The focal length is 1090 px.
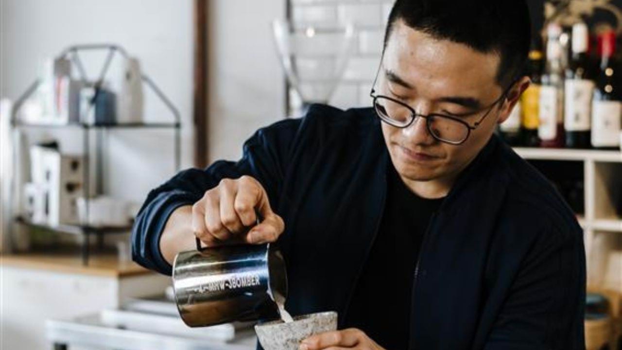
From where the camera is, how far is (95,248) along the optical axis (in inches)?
159

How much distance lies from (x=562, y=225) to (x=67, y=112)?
244 cm

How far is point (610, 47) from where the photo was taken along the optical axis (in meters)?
2.90

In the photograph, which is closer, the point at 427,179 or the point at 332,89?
the point at 427,179

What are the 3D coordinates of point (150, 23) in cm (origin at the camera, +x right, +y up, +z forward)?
(-58, 55, 393)

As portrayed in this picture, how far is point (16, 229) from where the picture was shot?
13.0ft

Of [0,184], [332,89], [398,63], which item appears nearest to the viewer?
[398,63]

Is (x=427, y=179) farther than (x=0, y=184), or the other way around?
(x=0, y=184)

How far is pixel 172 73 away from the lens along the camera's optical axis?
3.89 m

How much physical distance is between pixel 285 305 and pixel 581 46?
1.51 meters

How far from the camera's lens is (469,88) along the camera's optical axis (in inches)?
60.4

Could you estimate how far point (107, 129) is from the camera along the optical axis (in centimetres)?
408

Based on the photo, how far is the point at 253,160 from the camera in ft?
5.92

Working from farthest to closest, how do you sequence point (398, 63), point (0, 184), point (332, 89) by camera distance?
point (0, 184)
point (332, 89)
point (398, 63)

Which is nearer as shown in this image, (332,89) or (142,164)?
(332,89)

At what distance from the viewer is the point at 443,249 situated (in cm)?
170

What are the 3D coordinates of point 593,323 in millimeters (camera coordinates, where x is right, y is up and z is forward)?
(728, -383, 2812)

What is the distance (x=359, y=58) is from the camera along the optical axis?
353 centimetres

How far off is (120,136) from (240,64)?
613 millimetres

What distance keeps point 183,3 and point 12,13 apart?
898mm

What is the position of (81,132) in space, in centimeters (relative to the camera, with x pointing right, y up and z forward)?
(-88, 16, 418)

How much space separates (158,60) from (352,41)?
89 centimetres

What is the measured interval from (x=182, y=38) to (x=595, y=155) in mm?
1616
